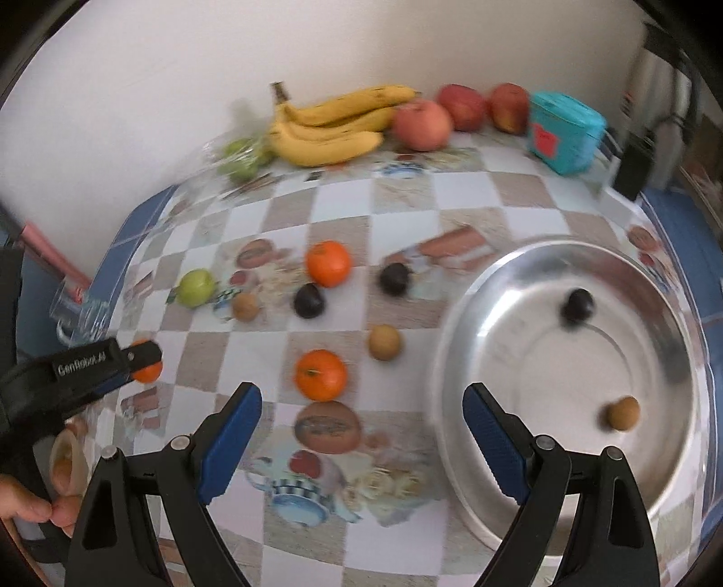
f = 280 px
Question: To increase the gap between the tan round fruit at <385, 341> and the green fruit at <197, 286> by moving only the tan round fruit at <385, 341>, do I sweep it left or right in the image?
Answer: right

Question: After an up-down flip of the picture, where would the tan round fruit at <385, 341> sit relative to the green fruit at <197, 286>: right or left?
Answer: right

